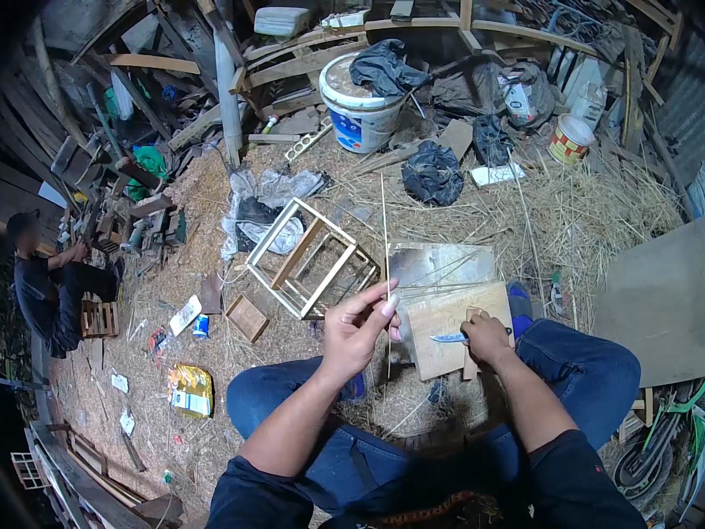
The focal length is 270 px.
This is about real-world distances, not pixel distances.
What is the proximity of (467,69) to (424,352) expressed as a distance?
1.268 meters

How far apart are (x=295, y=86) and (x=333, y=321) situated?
3.964 feet

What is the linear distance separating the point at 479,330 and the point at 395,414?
0.452m

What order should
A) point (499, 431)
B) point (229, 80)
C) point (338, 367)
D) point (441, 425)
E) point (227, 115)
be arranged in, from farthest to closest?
point (227, 115) > point (229, 80) > point (441, 425) > point (499, 431) > point (338, 367)

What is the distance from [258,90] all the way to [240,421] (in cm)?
139.8

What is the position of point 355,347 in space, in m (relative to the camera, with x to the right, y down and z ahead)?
(0.003, 0.096, 0.305)

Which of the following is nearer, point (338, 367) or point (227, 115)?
point (338, 367)

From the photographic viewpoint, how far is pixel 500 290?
25.31 inches

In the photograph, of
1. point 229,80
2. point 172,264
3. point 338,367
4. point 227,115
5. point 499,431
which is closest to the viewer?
point 338,367

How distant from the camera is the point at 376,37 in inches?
40.04

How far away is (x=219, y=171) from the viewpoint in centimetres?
110.2

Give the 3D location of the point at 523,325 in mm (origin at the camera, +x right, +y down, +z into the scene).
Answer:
(507, 181, 681)

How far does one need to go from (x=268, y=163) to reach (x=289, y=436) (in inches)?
44.10

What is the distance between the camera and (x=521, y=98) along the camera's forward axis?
85.8cm

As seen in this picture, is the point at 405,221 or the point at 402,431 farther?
the point at 405,221

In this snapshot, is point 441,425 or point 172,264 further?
point 172,264

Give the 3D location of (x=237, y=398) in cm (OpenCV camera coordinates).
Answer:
(-20.2, 22.9, 39.7)

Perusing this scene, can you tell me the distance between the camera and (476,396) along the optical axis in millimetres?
739

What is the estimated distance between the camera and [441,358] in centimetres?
61.6

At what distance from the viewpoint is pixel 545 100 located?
859 millimetres

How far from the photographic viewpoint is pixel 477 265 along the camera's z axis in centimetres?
69.9

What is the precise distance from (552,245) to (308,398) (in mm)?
988

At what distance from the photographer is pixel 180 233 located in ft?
3.327
